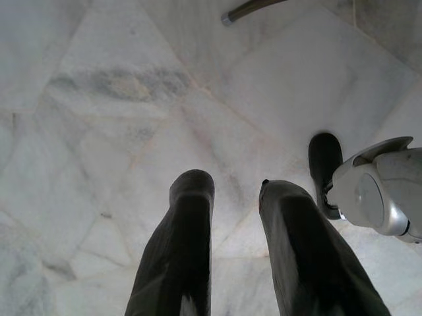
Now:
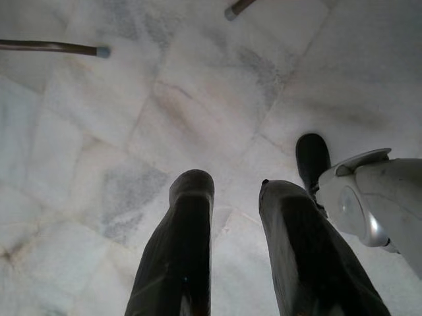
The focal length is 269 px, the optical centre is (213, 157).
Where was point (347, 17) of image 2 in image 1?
out of view
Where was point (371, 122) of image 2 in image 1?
out of view
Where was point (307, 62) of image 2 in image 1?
out of view
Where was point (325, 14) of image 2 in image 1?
out of view
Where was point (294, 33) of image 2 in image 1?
out of view
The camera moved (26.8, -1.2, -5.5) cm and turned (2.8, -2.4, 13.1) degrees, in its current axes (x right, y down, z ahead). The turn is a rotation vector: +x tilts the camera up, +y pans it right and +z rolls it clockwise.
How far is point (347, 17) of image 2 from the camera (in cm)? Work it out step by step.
Same point in image 1: out of view, so can't triangulate
Estimated depth: about 57.2 cm
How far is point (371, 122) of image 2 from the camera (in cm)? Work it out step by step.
Same point in image 1: out of view, so can't triangulate
Estimated depth: about 59.4 cm
